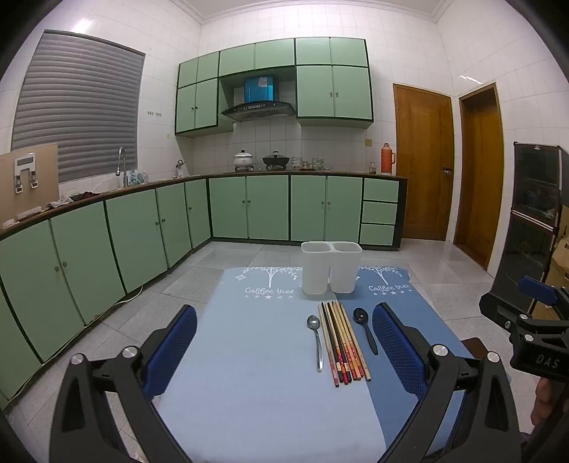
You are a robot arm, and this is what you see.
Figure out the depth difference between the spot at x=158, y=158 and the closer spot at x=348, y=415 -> about 1.83 m
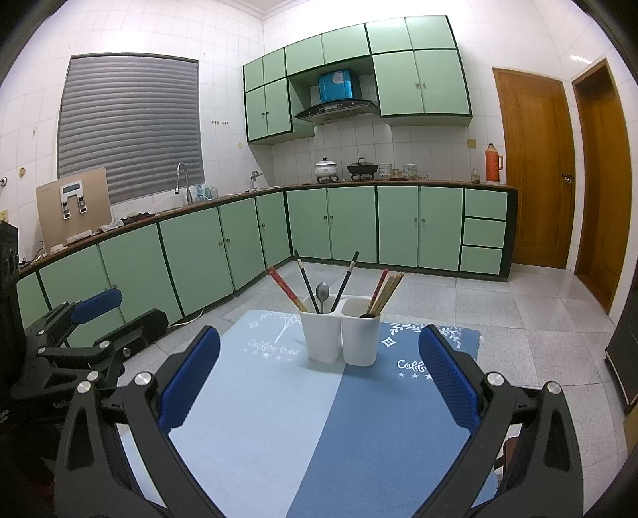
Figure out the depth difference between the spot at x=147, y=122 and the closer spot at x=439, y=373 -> about 1.34 m
